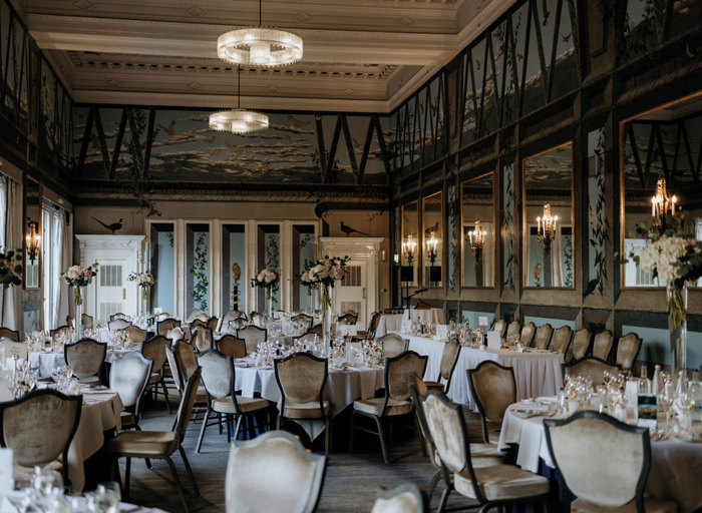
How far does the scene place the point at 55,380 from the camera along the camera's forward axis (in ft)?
18.8

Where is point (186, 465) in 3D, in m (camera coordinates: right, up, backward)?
(-1.38, -1.74, -5.79)

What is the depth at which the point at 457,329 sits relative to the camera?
11.2m

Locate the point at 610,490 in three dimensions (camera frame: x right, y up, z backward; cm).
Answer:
(140, -126, -374)

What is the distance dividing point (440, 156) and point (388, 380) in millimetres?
9281

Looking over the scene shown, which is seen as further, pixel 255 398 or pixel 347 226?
pixel 347 226

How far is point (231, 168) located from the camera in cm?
1923

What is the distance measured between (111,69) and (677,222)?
14.9 m

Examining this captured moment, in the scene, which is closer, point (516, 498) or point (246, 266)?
point (516, 498)

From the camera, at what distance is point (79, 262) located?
18172mm

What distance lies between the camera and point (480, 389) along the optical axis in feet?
18.5

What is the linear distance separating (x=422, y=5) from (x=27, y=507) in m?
13.1

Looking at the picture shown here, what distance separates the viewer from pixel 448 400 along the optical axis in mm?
4422

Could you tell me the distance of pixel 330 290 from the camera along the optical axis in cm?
1897

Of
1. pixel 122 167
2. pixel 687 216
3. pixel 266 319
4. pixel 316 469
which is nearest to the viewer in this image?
pixel 316 469

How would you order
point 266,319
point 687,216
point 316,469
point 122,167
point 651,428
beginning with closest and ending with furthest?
point 316,469
point 651,428
point 687,216
point 266,319
point 122,167

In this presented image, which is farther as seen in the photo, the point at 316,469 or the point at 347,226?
the point at 347,226

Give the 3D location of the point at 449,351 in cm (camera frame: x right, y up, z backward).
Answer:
(118, -113, -827)

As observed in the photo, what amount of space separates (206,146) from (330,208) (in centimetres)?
383

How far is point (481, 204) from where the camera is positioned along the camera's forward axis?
43.4 ft

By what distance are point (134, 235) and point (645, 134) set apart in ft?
44.8

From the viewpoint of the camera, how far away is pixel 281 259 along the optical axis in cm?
1936

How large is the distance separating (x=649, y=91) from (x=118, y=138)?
568 inches
